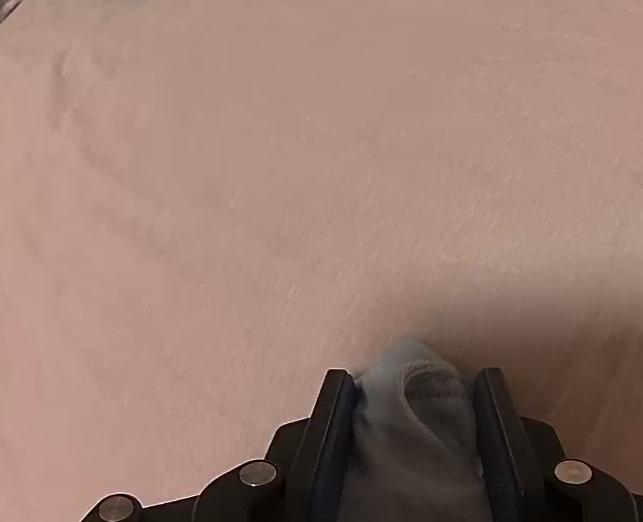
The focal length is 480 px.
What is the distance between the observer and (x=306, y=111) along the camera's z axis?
16.8 cm

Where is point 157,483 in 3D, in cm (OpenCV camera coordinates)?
(-5.1, 6.5, 12.7)

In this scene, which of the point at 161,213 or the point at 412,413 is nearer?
the point at 412,413

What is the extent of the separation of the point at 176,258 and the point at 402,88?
0.097 m

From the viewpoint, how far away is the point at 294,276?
0.140m

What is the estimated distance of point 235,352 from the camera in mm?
136

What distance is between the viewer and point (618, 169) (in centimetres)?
12.1

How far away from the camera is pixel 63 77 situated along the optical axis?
0.817 feet

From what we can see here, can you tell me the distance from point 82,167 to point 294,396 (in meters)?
0.148

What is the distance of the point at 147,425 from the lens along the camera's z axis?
0.135 m

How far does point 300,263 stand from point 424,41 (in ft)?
0.322

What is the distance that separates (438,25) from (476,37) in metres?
0.017

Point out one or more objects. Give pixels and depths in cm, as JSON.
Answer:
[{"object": "pale denim", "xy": [412, 474], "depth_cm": 9.7}]

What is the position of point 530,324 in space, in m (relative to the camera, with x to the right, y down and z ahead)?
(0.052, 0.016, 0.112)

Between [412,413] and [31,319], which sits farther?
[31,319]

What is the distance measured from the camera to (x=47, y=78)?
257mm

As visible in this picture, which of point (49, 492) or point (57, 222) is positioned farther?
point (57, 222)

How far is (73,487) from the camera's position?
0.436ft
